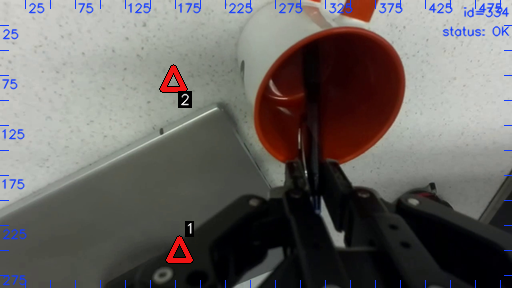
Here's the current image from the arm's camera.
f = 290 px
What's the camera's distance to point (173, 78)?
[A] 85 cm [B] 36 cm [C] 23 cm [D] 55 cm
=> C
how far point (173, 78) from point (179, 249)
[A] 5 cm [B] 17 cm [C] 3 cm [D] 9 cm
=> B
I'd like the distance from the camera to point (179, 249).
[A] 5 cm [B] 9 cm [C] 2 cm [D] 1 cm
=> B
